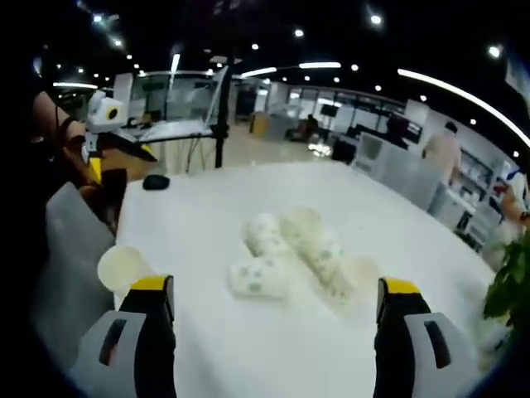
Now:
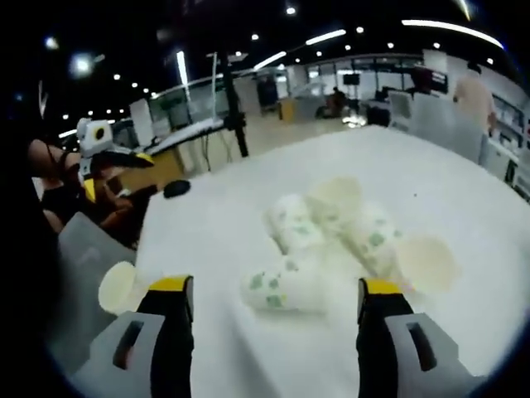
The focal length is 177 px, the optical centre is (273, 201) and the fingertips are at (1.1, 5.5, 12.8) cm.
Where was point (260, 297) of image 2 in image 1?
[245, 283]
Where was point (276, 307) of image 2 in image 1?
[254, 292]
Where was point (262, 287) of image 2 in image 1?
[248, 276]
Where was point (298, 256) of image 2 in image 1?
[273, 258]
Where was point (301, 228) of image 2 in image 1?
[274, 239]
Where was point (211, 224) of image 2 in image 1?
[192, 223]
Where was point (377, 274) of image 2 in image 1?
[323, 279]
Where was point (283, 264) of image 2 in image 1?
[263, 262]
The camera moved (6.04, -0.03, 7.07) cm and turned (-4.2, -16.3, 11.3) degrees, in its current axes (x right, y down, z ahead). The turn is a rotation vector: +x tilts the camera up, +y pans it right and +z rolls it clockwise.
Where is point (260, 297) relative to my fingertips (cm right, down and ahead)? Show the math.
Same point in image 1: (245, 283)
Lens distortion: large, but it mostly cancels out here
Without the rotation = (245, 283) rotated by (4.2, 16.3, -11.3) degrees = (311, 267)
Disparity in x = 311 - 260 = 51 px
Pixels from centre = 311 - 273 = 38 px
Depth = (focal length · move right - pixels from centre · move ahead) / disparity = (177 · 6.04 - 38 · 7.07) / 51 = (1069.08 - 268.66) / 51 = 800.42 / 51 = 15.7 cm
Right of the camera ≈ -1.3 cm
Down from the camera ≈ 9.5 cm
Offset = (right, down, depth) - fingertips = (-1.3, 9.5, 15.7) - (1.1, 5.5, 12.8) = (-2.4, 4.0, 2.9) cm
If I closed now, would that point be between the fingertips? no
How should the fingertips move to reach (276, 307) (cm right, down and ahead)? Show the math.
Same point in image 1: (254, 292)
Lens distortion: large, but it mostly cancels out here
Without the rotation = (254, 292) rotated by (4.2, 16.3, -11.3) degrees = (321, 275)
Disparity in x = 321 - 276 = 45 px
Pixels from centre = 321 - 273 = 48 px
Depth = (focal length · move right - pixels from centre · move ahead) / disparity = (177 · 6.04 - 48 · 7.07) / 45 = (1069.08 - 339.36) / 45 = 729.72 / 45 = 16.2 cm
Right of the camera ≈ 0.3 cm
Down from the camera ≈ 11.1 cm
Offset = (right, down, depth) - fingertips = (0.3, 11.1, 16.2) - (1.1, 5.5, 12.8) = (-0.8, 5.6, 3.4) cm
If I closed now, would that point be between the fingertips? no
